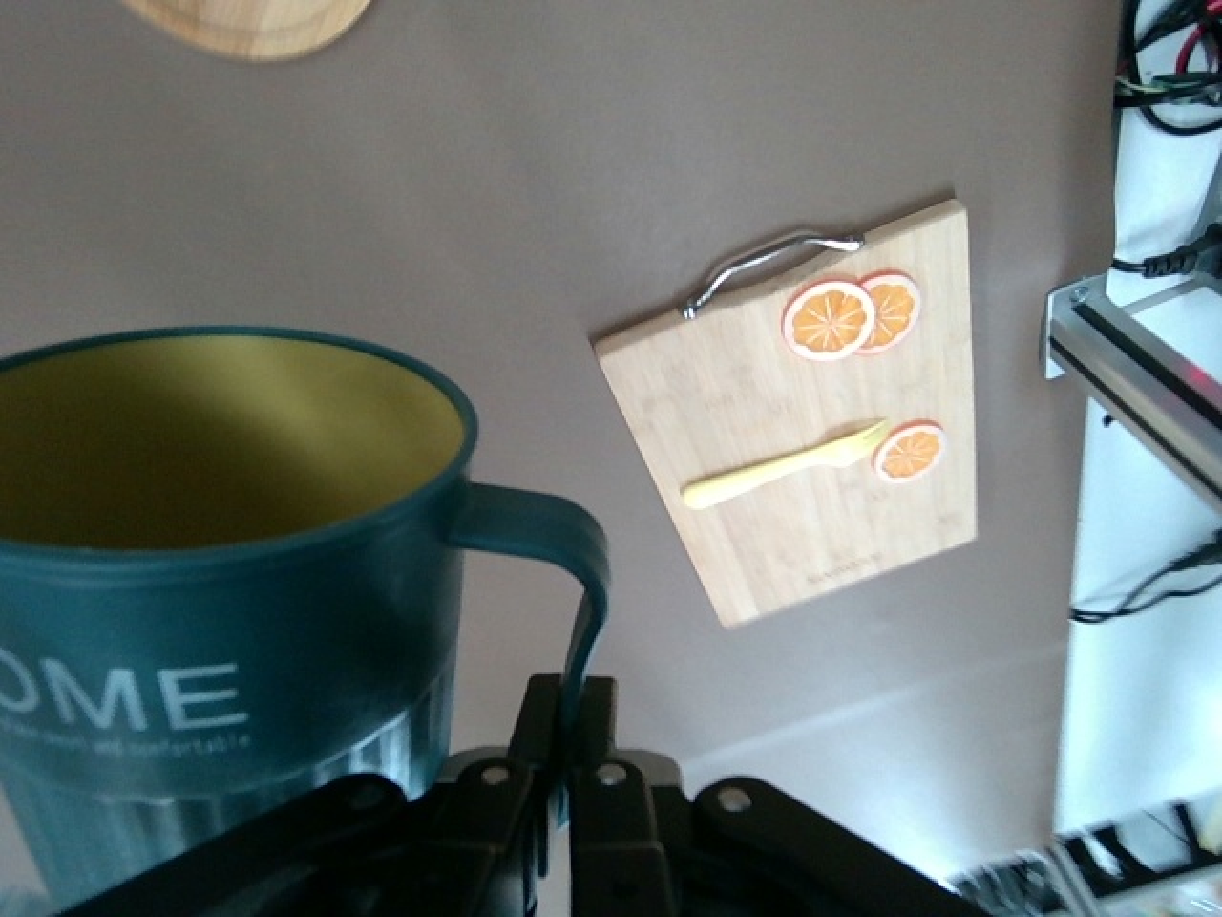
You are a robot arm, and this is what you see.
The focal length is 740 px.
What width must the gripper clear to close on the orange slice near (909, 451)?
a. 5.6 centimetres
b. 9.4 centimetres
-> a
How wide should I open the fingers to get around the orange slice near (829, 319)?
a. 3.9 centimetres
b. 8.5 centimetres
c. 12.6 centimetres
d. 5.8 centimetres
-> d
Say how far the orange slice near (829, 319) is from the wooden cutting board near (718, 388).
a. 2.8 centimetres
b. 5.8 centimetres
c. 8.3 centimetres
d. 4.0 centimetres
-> c
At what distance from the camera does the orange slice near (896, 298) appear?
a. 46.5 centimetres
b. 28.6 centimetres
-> a
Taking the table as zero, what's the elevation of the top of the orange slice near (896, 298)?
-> 2.1 centimetres
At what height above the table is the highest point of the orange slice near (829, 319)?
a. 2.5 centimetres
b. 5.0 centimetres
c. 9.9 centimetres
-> a
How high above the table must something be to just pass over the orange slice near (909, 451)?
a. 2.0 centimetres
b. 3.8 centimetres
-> a
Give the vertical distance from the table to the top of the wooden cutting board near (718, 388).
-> 1.7 centimetres
